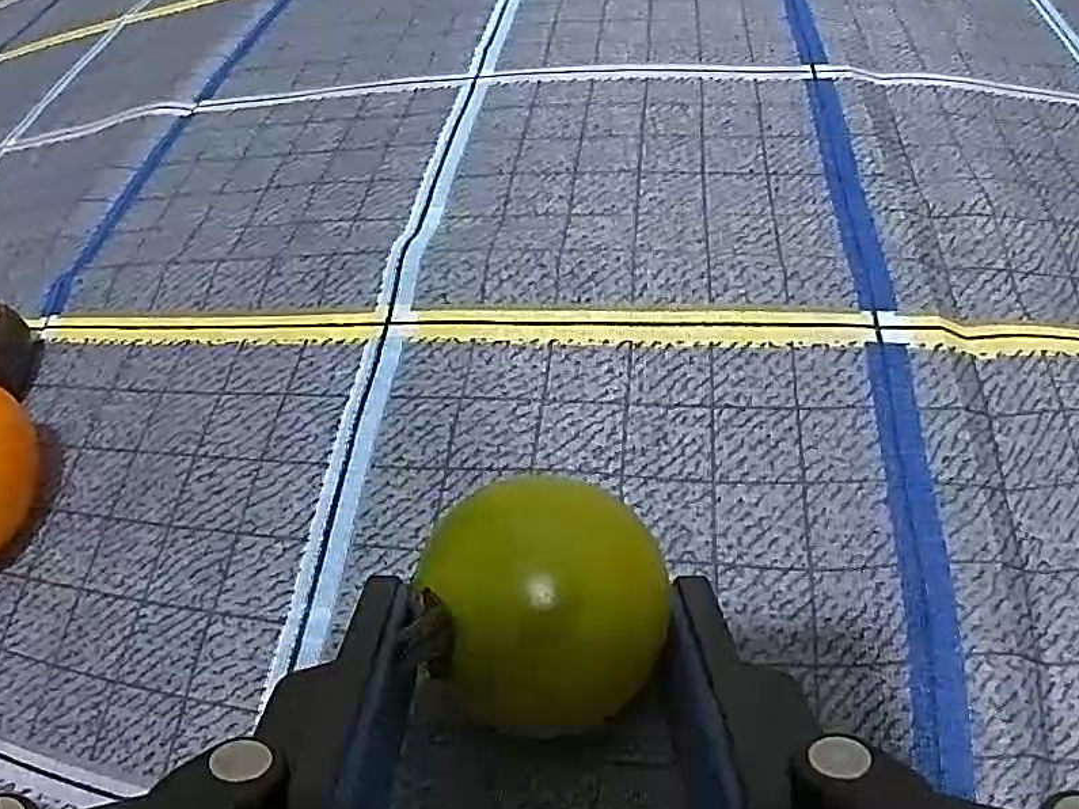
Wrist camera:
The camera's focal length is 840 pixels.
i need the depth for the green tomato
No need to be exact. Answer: 10 cm.
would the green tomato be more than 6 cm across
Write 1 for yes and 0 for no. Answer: 0
